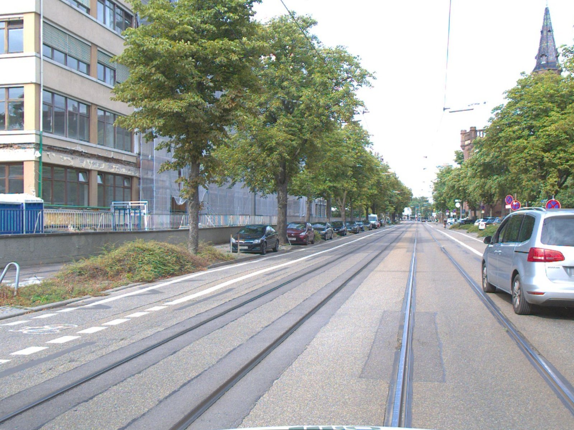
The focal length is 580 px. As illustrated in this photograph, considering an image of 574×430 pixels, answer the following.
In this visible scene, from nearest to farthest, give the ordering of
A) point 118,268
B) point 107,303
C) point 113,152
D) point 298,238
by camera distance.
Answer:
point 107,303, point 118,268, point 298,238, point 113,152

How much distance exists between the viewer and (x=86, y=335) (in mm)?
8149

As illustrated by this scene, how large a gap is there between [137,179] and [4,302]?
34.0 meters

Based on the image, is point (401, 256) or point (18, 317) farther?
point (401, 256)

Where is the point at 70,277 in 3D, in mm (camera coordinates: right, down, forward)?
(-5524, 1523, 14976)

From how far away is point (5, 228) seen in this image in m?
19.3

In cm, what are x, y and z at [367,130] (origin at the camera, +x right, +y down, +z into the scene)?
(894, -888, 6383)

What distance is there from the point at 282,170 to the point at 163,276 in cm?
1852

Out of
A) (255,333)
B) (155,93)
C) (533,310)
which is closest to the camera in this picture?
(255,333)

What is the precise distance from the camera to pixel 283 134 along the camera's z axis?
30.1 metres

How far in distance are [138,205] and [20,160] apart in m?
7.67

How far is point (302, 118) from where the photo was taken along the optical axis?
37.7 meters

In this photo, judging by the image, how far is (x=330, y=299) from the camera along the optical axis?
36.8 ft

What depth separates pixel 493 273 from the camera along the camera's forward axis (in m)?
11.5

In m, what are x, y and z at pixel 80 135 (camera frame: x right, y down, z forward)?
(-14.99, -5.52, 42.62)

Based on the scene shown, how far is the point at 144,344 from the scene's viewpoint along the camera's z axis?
289 inches

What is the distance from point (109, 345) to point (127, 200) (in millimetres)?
38877

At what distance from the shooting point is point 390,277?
1515 cm

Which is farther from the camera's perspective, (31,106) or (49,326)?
(31,106)

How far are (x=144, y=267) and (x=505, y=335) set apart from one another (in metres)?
10.9

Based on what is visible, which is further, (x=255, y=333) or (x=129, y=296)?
(x=129, y=296)

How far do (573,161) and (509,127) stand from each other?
526 cm

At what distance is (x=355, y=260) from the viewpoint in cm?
2192
